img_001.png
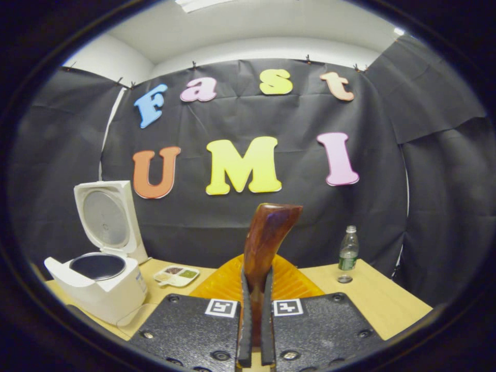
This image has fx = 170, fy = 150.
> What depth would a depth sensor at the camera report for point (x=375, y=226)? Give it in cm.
62.5
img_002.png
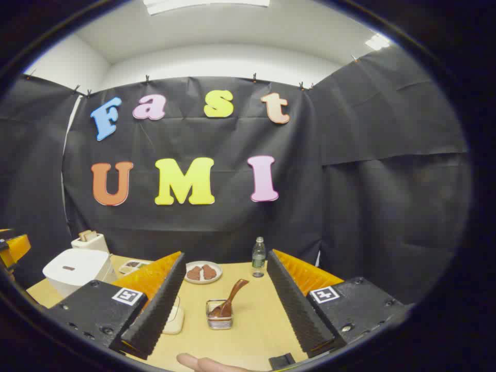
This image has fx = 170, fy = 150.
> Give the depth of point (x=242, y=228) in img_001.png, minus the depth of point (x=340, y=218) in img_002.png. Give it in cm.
-15.5
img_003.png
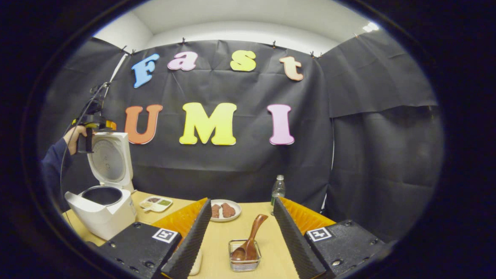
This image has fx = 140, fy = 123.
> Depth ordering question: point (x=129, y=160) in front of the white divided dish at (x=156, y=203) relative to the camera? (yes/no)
Yes
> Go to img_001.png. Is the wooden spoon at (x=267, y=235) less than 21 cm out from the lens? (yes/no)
Yes
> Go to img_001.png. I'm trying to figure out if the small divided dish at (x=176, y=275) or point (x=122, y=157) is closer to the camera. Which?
small divided dish at (x=176, y=275)
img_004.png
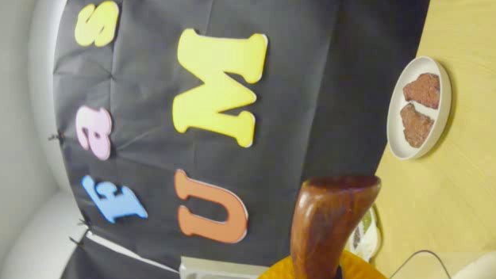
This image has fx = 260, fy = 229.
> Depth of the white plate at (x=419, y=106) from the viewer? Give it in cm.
37.1
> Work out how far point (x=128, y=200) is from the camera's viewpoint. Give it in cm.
98.4
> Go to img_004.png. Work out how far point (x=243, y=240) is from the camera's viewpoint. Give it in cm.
85.3
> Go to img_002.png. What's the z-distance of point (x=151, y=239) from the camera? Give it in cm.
80.7
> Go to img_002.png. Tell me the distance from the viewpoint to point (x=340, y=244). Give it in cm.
83.6
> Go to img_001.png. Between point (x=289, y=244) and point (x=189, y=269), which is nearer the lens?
point (x=189, y=269)
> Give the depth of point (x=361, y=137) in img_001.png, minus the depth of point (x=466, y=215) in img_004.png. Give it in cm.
46.9
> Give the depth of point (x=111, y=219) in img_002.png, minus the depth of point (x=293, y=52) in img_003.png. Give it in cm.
-23.3
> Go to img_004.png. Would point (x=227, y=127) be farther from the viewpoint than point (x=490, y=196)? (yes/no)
Yes
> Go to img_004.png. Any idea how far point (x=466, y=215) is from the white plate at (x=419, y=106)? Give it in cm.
24.7
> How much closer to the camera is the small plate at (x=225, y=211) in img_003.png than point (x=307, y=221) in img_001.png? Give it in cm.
14.2
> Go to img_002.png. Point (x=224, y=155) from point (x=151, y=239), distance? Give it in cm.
71.9
